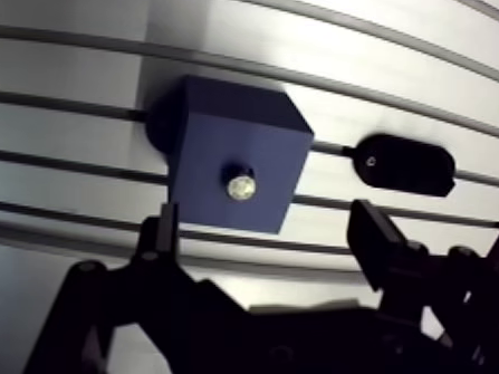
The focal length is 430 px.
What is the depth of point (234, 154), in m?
0.246
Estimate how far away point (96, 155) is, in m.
0.320
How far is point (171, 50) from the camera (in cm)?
28.9
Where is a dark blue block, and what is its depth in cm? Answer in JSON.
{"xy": [247, 132], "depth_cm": 23.9}
